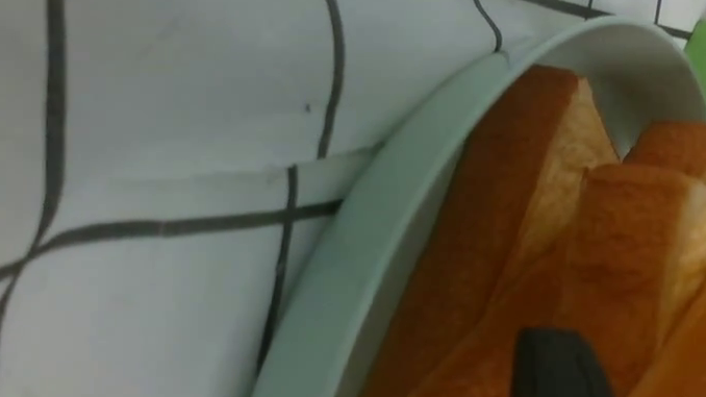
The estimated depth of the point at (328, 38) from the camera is 0.143 m.
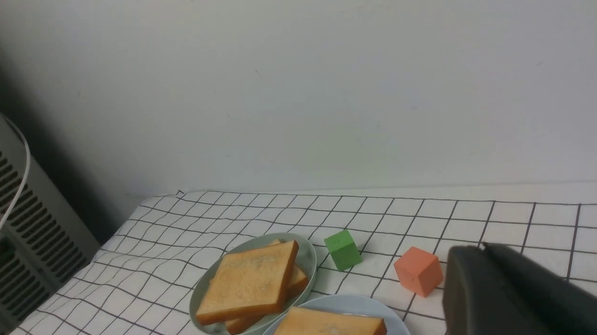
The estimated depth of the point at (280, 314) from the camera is 0.529 m.
